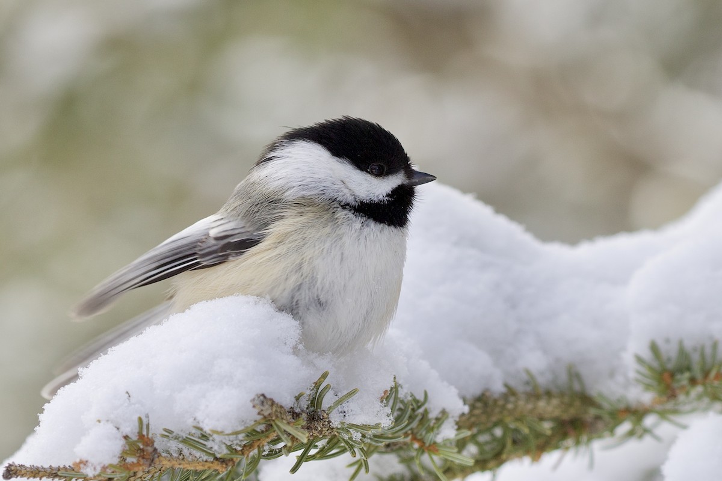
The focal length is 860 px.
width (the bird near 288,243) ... 59mm
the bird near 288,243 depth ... 226mm
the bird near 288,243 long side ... 125mm
